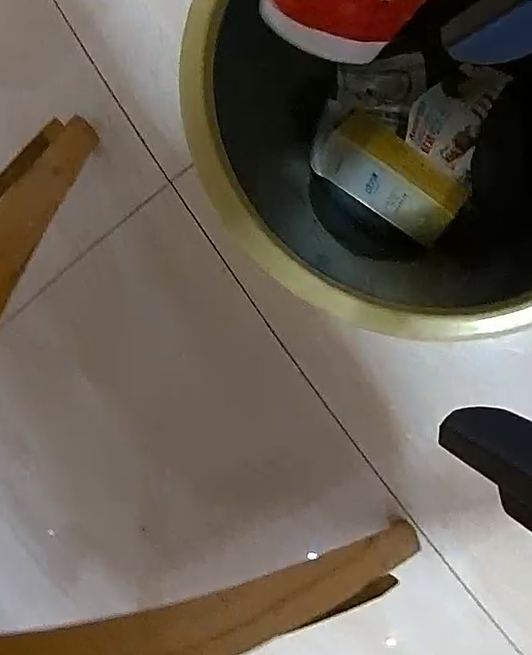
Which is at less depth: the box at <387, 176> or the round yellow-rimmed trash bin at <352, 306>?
round yellow-rimmed trash bin
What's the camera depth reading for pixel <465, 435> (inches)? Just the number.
4.4
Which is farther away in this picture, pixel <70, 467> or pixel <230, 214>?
pixel <70, 467>
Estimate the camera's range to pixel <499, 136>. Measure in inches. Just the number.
16.7
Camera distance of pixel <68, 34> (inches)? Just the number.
20.2
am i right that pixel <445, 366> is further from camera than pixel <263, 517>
No.
